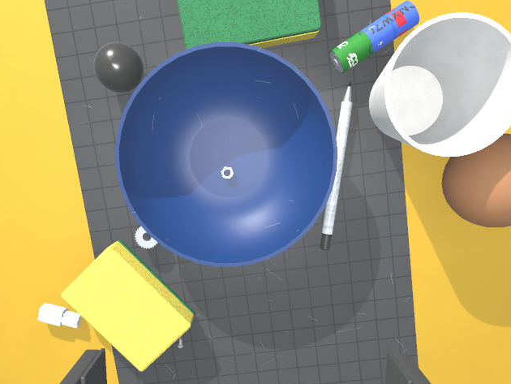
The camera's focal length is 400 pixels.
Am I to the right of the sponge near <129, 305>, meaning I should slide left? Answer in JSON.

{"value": true}

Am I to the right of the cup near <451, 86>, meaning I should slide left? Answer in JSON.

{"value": false}

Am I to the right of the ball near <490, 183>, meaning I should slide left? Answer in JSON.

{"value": false}

